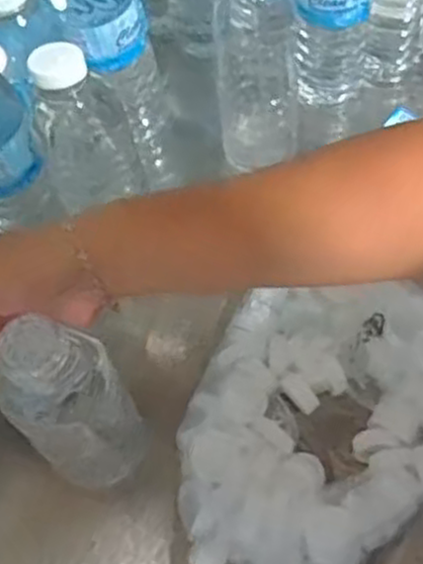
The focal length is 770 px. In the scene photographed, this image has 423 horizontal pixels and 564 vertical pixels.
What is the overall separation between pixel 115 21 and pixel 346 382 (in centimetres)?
30.2

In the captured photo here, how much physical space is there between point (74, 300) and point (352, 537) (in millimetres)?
221

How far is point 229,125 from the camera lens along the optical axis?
634mm

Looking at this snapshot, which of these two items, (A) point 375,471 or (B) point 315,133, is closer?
(A) point 375,471

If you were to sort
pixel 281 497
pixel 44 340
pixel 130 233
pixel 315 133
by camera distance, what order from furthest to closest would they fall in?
pixel 315 133
pixel 281 497
pixel 130 233
pixel 44 340

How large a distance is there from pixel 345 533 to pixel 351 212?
0.206 meters

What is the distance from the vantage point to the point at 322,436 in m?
0.531

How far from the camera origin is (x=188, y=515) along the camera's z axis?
50.3 centimetres

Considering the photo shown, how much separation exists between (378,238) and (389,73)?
316 millimetres

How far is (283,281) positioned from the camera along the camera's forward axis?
16.87 inches

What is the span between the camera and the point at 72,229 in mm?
424

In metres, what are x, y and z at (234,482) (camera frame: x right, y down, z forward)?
(0.015, 0.127, 0.494)

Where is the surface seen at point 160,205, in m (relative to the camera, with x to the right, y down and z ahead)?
(-0.027, -0.041, 0.416)

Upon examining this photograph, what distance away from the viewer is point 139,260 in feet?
1.415

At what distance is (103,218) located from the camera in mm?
420

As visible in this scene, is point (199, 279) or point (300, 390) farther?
point (300, 390)

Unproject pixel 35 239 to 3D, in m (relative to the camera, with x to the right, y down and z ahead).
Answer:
(-0.096, -0.023, 0.428)

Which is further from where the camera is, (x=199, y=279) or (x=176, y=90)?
(x=176, y=90)

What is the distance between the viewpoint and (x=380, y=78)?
665 mm

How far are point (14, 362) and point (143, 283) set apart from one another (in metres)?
0.096

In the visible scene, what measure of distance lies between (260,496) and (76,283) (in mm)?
179

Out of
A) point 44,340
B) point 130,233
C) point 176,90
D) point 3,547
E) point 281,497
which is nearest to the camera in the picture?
point 44,340

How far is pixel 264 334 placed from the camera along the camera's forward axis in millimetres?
550
